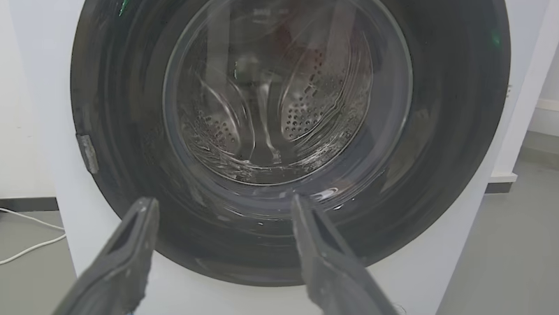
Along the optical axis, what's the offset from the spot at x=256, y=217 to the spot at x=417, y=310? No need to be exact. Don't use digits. One hundred thirty-five millimetres
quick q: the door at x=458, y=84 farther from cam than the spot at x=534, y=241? No
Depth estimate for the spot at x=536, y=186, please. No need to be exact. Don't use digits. One thousand three hundred eighty millimetres
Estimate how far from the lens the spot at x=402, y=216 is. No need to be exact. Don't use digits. Four hundred eighty-one millimetres
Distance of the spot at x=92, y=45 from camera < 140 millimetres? No
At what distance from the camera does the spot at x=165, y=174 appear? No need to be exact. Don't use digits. Four hundred twenty-one millimetres
